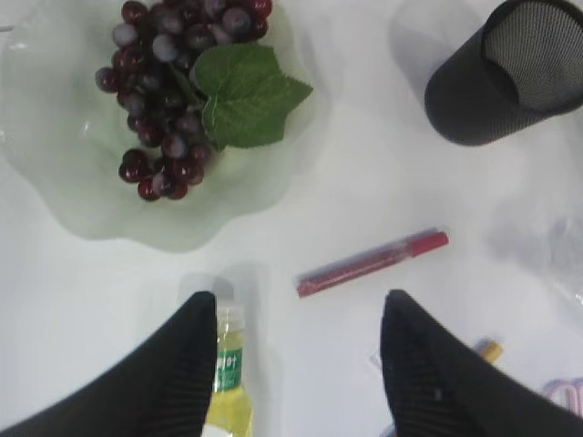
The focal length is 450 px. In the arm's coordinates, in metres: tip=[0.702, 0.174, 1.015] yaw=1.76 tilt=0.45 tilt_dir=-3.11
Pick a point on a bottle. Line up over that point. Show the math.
Bottle: pixel (230, 418)
Going straight down, the gripper lands at: (272, 266)
Offset right in the image ≈ -0.029 m
Offset up in the image ≈ -0.099 m
Image right, in the arm's axes = (cos(yaw), sin(yaw)) = (cos(1.76), sin(1.76)) = (-0.188, 0.982)
Image up, in the arm's axes = (-sin(yaw), cos(yaw)) = (-0.982, -0.188)
Move = offset right * image right + offset up * image up = -0.029 * (-0.188, 0.982) + (-0.099) * (-0.982, -0.188) = (0.103, -0.010) m
New position = tip + move = (0.702, 0.174) + (0.103, -0.010) = (0.805, 0.164) m
Length of the move = sqrt(0.103^2 + (-0.010)^2) = 0.103 m
Already lined up (within 0.02 m)? 0.103 >= 0.02, so no
